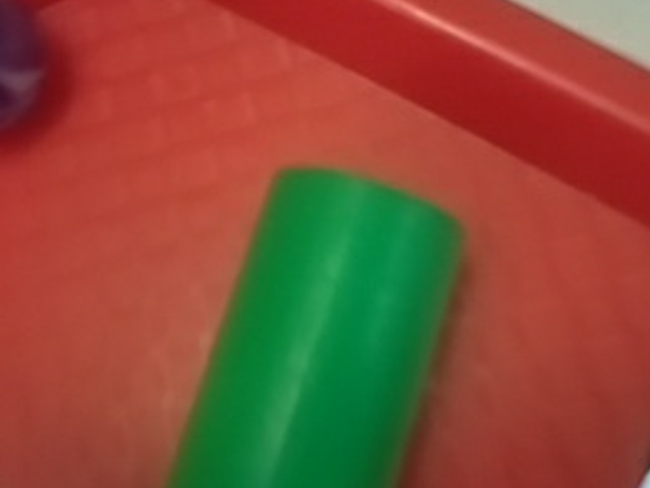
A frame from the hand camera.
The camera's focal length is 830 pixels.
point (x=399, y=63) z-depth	14 cm
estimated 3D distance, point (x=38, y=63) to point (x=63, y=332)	4 cm
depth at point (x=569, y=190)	14 cm
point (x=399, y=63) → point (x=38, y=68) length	6 cm
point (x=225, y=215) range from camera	14 cm
